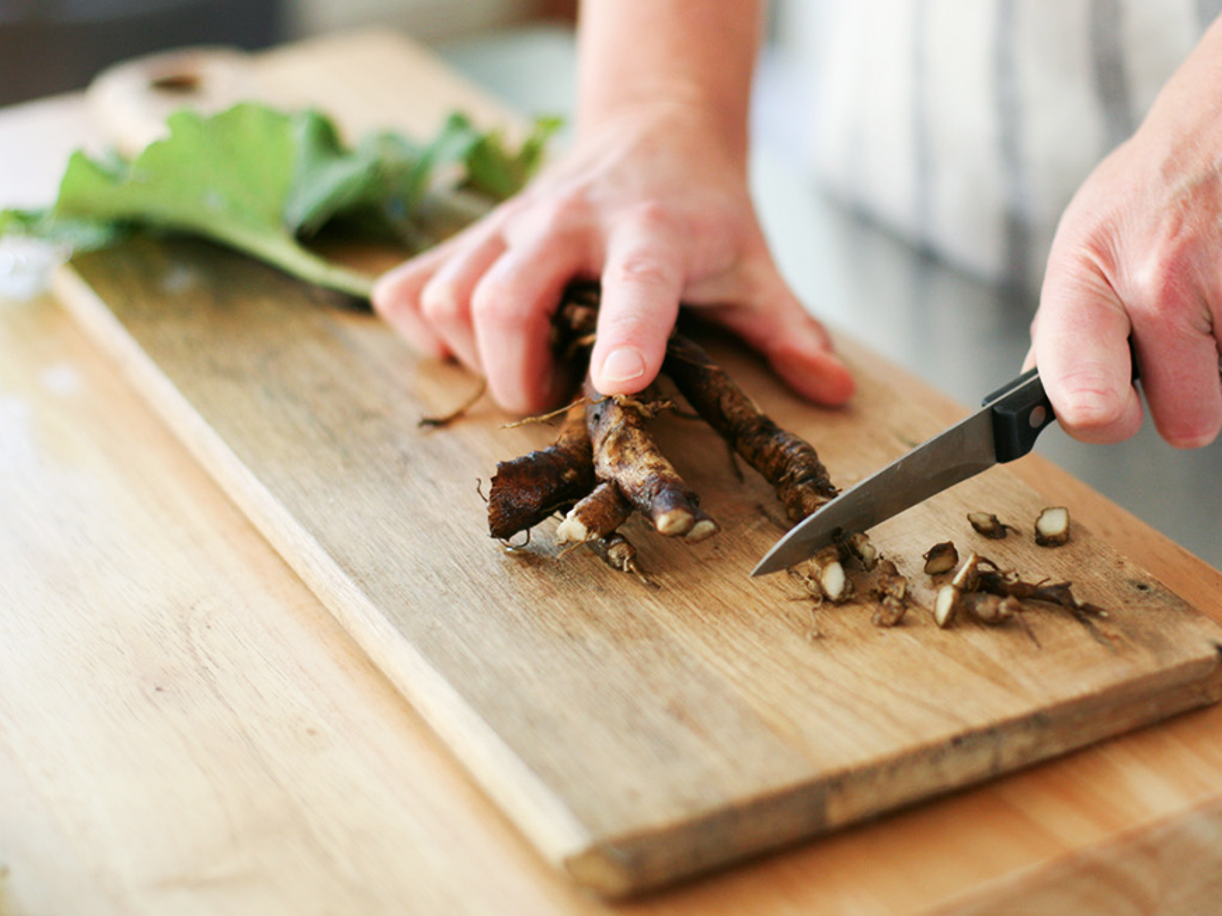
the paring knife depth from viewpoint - 63.7 cm
